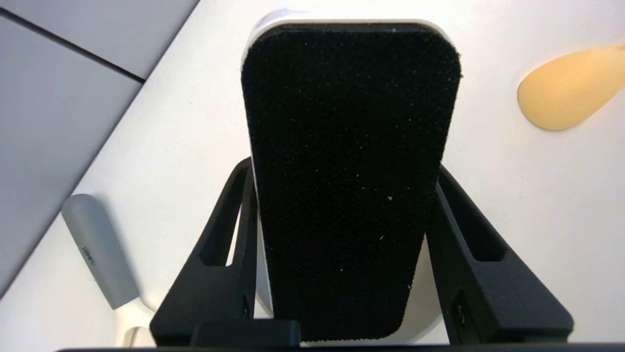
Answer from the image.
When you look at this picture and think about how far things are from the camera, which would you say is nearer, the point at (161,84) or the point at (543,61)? point at (543,61)
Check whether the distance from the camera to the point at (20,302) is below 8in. no
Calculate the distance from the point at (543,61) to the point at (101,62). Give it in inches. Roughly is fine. 12
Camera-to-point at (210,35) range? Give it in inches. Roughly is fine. 10
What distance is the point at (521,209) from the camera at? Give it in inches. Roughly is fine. 8
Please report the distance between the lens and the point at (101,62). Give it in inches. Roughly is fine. 8
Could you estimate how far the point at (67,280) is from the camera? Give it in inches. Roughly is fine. 10
